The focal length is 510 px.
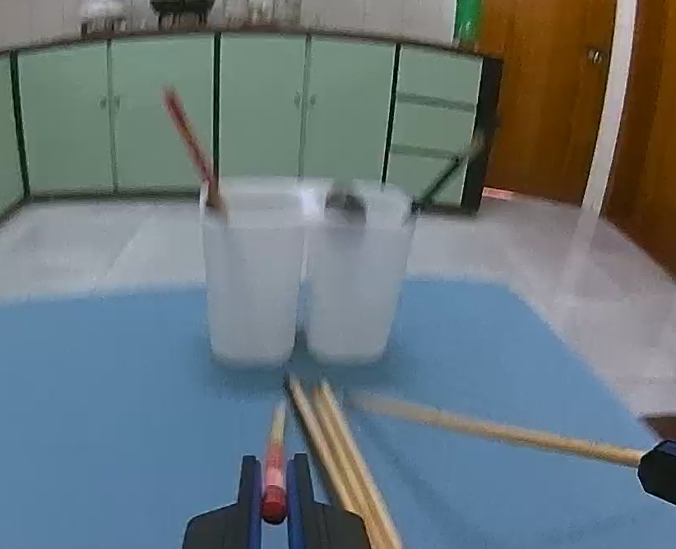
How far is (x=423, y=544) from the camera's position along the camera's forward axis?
9.82 inches

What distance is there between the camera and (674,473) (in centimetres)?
14.2

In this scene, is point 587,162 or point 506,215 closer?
point 506,215

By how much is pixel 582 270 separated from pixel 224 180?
1603 millimetres

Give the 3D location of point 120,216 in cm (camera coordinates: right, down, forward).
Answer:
(-90.9, -26.4, 199.3)

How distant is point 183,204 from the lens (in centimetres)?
216.2

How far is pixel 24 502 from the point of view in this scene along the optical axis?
229 mm

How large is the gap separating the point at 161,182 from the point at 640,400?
2.038m

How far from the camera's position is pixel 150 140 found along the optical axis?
80.87 inches

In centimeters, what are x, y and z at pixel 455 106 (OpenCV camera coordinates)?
(51.9, -73.6, 208.1)

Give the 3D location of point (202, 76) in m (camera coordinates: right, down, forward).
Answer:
(-0.536, -0.840, 1.946)

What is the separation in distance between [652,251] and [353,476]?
2.702m

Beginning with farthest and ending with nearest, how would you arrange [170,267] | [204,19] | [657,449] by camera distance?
[204,19] > [170,267] > [657,449]

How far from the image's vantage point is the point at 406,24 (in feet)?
7.890

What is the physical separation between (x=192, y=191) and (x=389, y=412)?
2014 millimetres

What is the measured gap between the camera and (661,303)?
184.9 cm

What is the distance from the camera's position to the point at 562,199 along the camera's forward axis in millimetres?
2917

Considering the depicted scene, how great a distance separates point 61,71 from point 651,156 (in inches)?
121.42

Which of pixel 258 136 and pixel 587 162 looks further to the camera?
pixel 587 162

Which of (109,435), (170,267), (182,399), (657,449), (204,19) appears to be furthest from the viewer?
(204,19)

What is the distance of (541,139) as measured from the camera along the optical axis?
8.979ft

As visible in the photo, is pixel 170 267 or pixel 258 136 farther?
pixel 258 136

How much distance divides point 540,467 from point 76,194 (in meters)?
2.319
